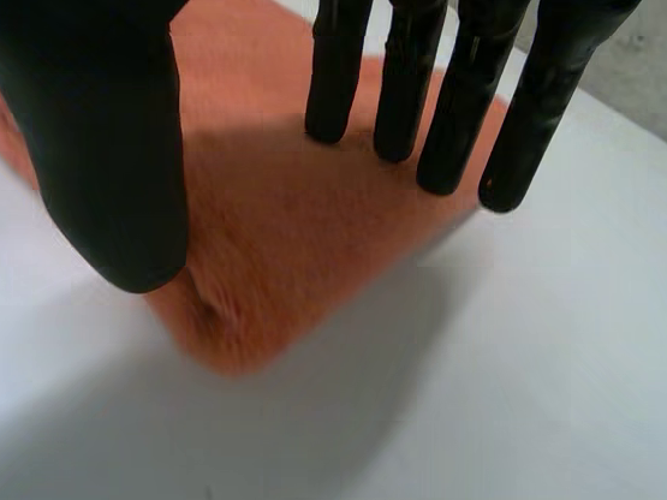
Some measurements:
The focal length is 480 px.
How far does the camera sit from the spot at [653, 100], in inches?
21.8 inches.

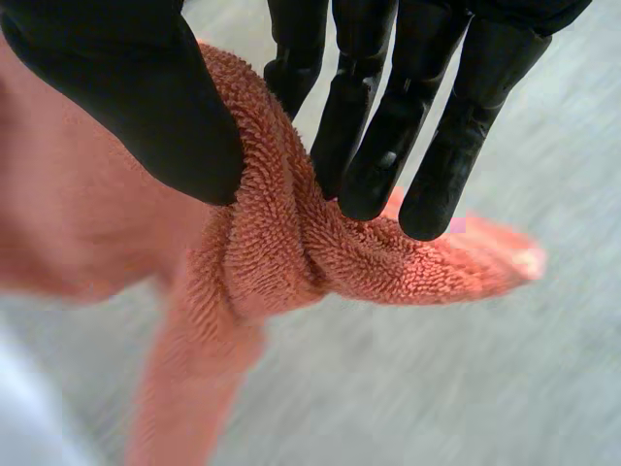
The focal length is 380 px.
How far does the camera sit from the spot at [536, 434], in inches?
19.7 inches.

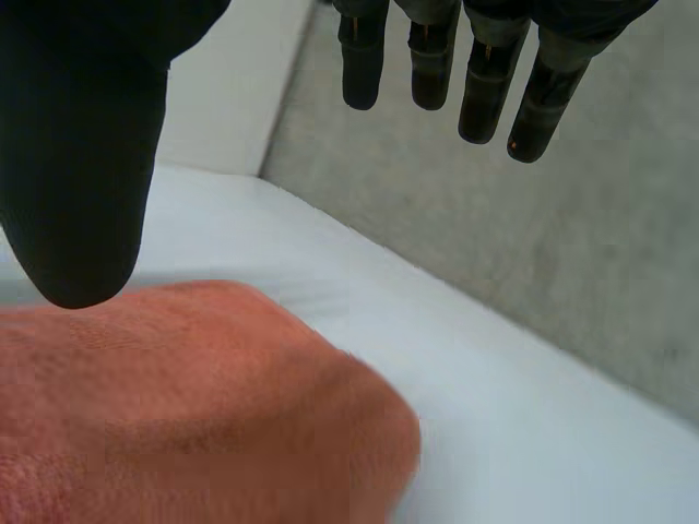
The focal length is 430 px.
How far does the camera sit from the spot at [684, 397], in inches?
20.5 inches.

